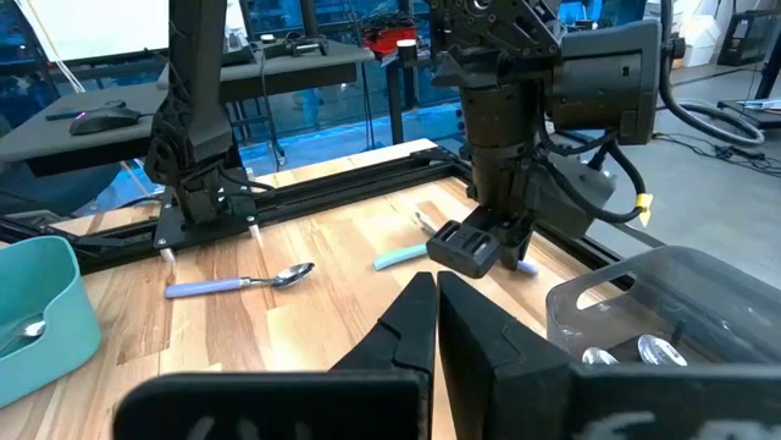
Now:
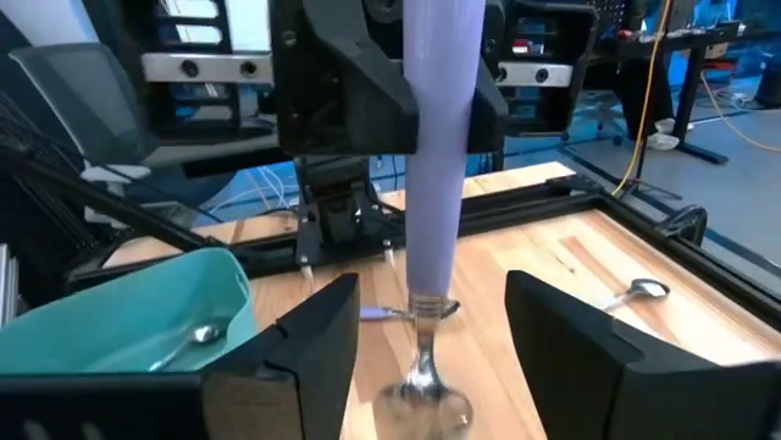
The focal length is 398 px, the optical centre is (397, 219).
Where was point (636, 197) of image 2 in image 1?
hidden
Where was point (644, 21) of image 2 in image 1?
hidden
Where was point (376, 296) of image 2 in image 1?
[238, 269]
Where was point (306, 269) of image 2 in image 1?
[166, 252]
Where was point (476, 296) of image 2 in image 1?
[334, 257]
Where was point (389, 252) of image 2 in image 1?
[254, 227]
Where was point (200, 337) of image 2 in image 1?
[32, 332]
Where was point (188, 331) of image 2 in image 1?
[18, 327]
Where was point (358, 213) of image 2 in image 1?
[220, 191]
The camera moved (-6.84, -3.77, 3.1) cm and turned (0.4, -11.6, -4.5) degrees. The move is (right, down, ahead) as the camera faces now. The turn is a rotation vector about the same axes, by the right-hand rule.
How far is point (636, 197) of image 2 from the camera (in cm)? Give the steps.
Same point in image 1: hidden, so can't triangulate
Depth by eye ≈ 228.9 cm
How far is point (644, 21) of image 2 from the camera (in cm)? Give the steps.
Same point in image 1: hidden, so can't triangulate
Depth by eye ≈ 210.4 cm
